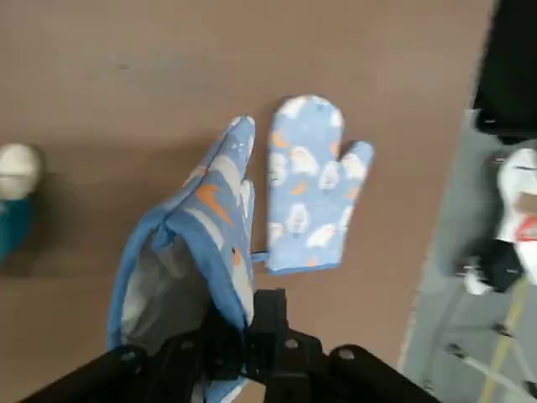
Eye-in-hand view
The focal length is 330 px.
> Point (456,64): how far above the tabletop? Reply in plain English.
Relative to the tabletop, the height of point (456,64) is 0 mm.
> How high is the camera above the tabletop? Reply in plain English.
The lens's height over the tabletop is 416 mm.
